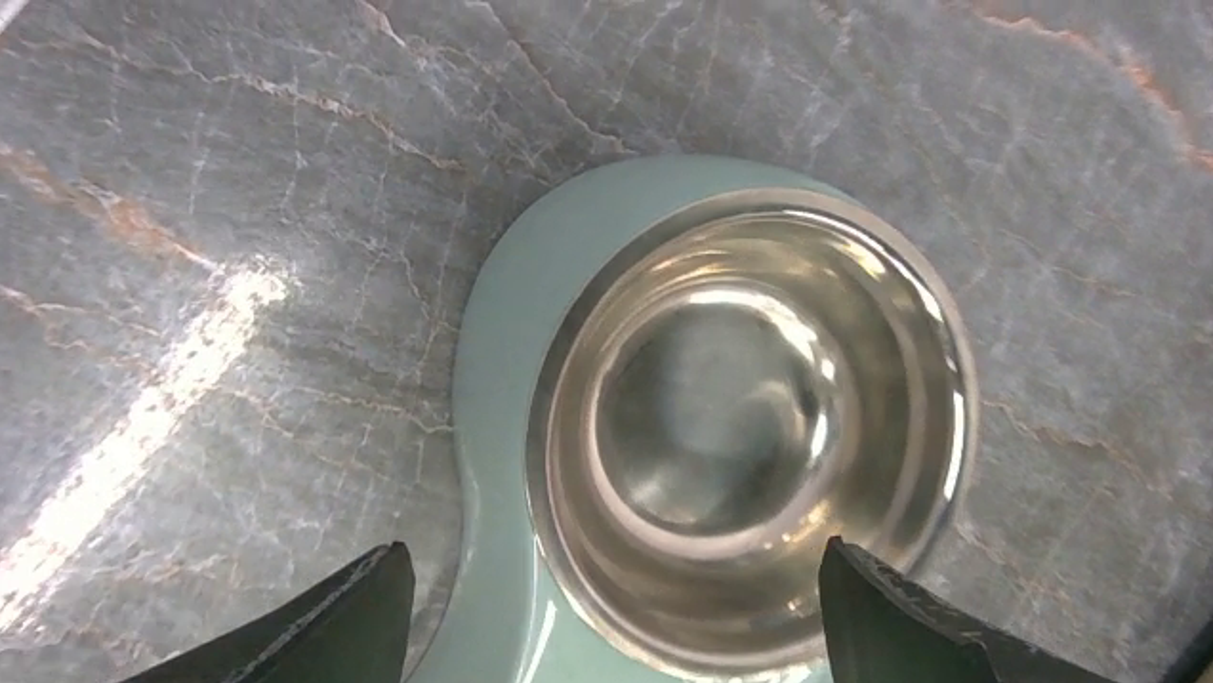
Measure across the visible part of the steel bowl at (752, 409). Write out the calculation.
Real size ≈ 13.2 cm
Opposite edges: (572, 601), (919, 254)
Size in the image = √((919 − 572)² + (601 − 254)²) = 491 px
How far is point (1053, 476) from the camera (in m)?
0.324
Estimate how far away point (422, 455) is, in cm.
24.7
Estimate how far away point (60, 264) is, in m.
0.209
